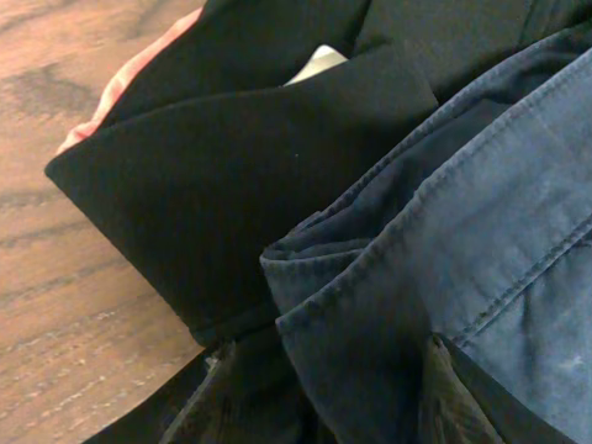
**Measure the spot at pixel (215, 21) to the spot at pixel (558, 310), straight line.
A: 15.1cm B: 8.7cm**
A

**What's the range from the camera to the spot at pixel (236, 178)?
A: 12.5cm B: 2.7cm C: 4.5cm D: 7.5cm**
A

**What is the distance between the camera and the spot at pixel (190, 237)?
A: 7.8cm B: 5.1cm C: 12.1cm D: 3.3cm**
C

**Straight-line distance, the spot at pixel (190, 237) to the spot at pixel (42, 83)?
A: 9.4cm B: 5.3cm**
A

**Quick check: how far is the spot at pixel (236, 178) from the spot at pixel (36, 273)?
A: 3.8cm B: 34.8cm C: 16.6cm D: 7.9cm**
D

